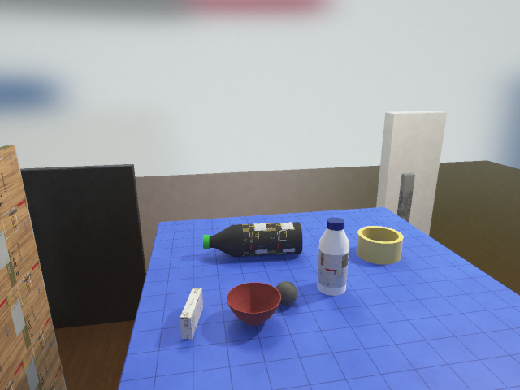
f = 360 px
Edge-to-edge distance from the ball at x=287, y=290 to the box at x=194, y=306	0.12 meters
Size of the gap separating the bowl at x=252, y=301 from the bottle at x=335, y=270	0.10 meters
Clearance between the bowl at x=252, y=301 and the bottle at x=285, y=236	0.15 meters
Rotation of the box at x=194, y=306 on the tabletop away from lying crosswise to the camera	87°
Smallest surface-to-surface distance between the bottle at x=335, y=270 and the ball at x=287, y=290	0.05 meters
